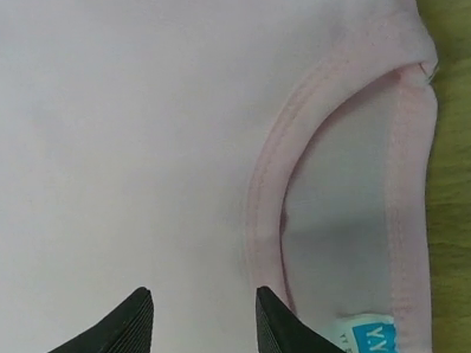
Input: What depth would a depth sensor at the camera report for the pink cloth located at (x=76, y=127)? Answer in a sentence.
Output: The scene depth at the pink cloth located at (x=76, y=127) is 19.8 cm.
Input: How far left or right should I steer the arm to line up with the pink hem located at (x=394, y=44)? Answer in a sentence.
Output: The left-right offset of the pink hem located at (x=394, y=44) with respect to the end effector is 5.7 cm right.
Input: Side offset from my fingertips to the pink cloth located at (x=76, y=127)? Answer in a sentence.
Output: Measured left/right from the fingertips, the pink cloth located at (x=76, y=127) sits 5.5 cm left.
